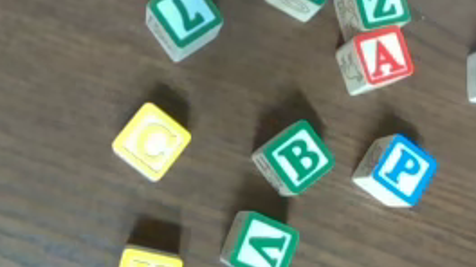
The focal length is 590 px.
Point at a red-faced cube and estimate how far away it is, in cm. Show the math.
Position in the image: (375, 62)
Opposite edges: (340, 70), (405, 48)
Size in pixels = √((405 − 340)² + (70 − 48)²) = 69 px
Physical size ≈ 3.9 cm
Distance from the camera = focal length × physical size ÷ size in pixels = 590 × 3.9 ÷ 69 = 33.3 cm
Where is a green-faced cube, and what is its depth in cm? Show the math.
Position in the image: (183, 13)
Opposite edges: (157, 37), (210, 0)
Size in pixels = √((210 − 157)² + (37 − 0)²) = 65 px
Physical size ≈ 3.4 cm
Distance from the camera = focal length × physical size ÷ size in pixels = 590 × 3.4 ÷ 65 = 30.9 cm
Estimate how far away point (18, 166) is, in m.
0.311
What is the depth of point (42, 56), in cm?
31.8
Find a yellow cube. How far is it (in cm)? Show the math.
Position in the image: (150, 143)
Opposite edges: (133, 165), (170, 118)
Size in pixels = √((170 − 133)² + (165 − 118)²) = 60 px
Physical size ≈ 3.0 cm
Distance from the camera = focal length × physical size ÷ size in pixels = 590 × 3.0 ÷ 60 = 29.5 cm
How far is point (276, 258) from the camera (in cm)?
30.5
